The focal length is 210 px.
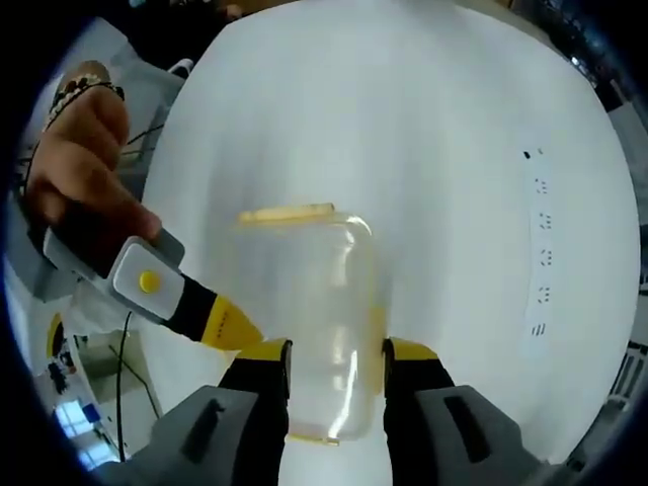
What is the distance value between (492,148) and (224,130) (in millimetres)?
334

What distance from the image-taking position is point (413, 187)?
0.186m

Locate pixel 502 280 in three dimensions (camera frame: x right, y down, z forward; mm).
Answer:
(171, 35, 165)

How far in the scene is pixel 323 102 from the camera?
0.683 feet

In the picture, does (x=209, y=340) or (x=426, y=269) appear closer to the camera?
(x=209, y=340)

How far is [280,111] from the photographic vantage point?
21.7cm

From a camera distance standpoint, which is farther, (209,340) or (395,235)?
(395,235)

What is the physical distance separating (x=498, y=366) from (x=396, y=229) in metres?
0.198

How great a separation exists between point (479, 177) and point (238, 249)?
10.33 inches

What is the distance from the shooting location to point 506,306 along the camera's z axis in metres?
0.161

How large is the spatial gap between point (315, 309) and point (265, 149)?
0.588ft

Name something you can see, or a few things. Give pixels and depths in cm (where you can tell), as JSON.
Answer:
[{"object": "container", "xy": [310, 304], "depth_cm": 18.9}, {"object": "power strip", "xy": [540, 258]}]

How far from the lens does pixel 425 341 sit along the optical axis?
175 mm

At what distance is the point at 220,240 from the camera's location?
0.218m

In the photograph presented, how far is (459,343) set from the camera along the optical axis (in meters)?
0.169

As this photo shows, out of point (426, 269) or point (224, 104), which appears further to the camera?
point (224, 104)

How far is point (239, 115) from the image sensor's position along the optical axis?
22.8 cm

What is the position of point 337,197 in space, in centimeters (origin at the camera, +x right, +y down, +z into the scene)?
(0.5, -4.6, 19.8)
